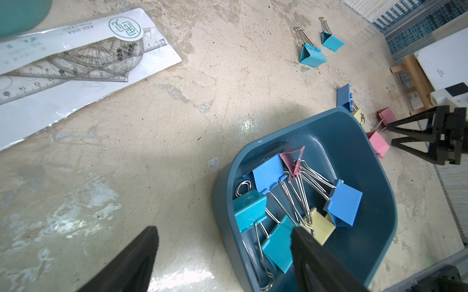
Compute the distance between the fingertips and the yellow clip @ column 324, row 227. Tell me briefly.
=> Something like 17.8cm.
